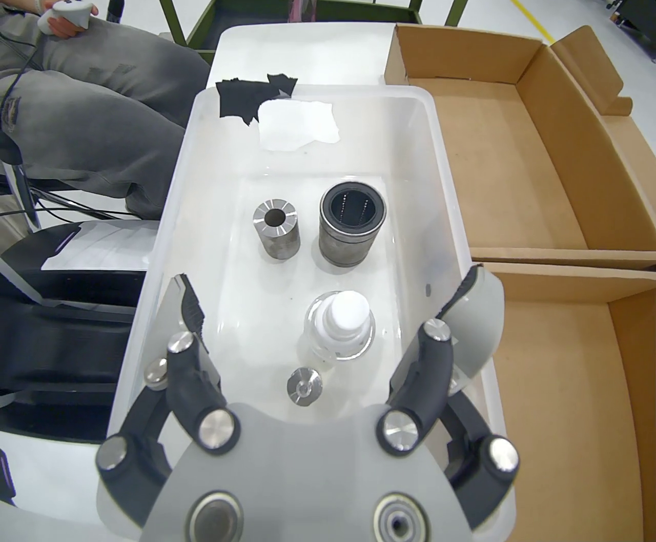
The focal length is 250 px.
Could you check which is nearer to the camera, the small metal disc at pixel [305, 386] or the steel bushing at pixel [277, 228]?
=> The small metal disc
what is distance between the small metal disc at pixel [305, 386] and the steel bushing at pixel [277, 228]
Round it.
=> 12 centimetres
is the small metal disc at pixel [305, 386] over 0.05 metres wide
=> Nope
